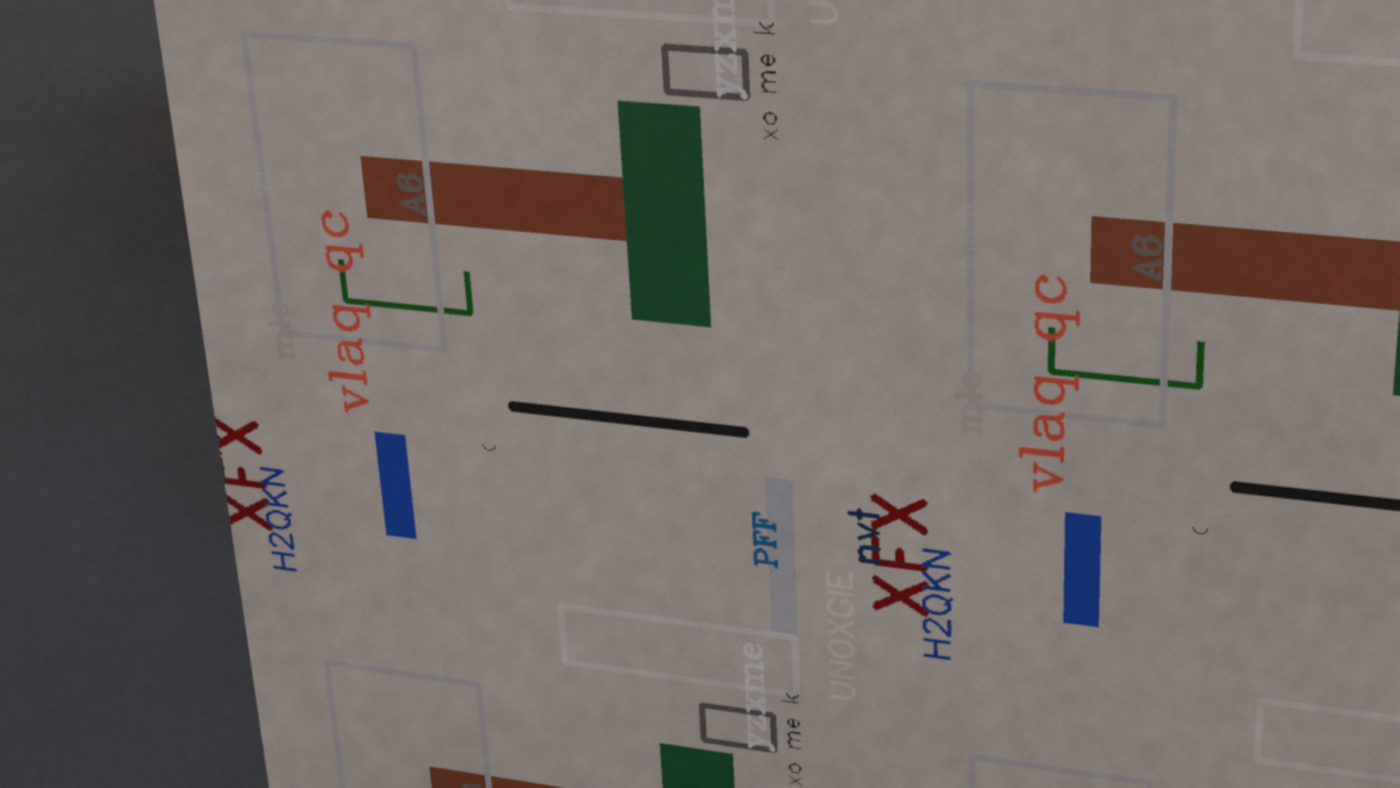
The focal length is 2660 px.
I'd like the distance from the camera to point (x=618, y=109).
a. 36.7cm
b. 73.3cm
a
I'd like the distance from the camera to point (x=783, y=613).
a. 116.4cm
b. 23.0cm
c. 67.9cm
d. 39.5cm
d
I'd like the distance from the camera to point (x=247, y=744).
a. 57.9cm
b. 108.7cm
a
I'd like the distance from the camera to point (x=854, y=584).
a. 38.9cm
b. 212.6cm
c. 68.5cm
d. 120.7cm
a
